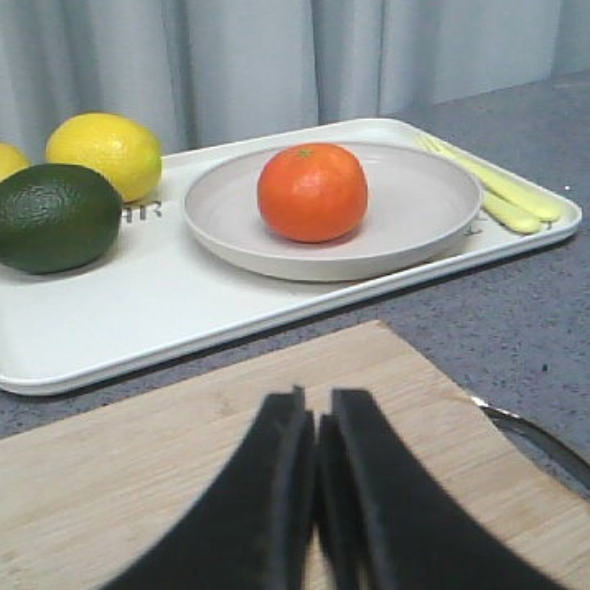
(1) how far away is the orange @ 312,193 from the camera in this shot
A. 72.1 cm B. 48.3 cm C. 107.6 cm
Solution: B
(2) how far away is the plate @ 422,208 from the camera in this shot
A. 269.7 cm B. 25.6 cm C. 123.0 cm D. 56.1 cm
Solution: D
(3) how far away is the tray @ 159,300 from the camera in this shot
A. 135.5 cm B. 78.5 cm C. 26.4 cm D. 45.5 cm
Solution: D
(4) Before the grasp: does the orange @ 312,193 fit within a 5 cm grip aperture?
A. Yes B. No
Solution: B
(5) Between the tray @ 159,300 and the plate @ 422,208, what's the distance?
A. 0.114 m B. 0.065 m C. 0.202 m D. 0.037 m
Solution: C
